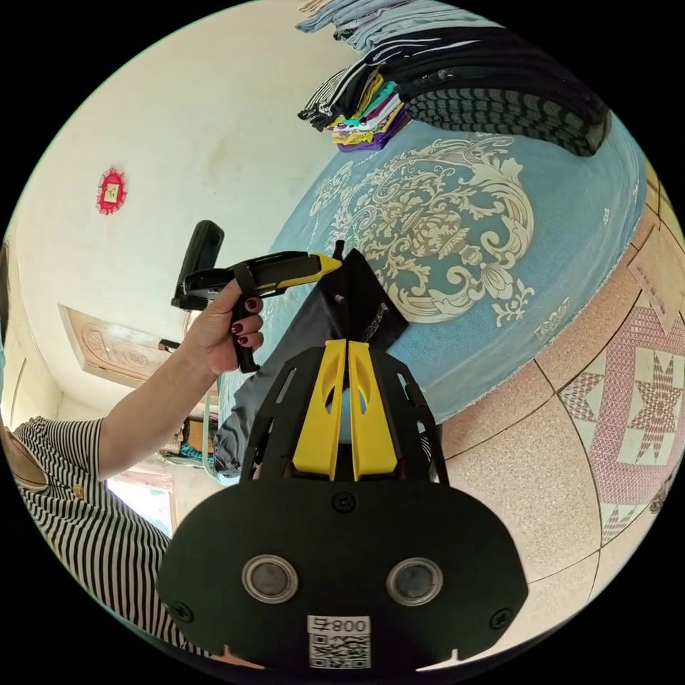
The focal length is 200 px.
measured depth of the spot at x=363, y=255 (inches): 13
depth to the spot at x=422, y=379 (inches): 10
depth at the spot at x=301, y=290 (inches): 20
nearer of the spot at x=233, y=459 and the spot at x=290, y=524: spot at x=290, y=524
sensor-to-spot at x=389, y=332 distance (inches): 9
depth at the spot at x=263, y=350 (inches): 26
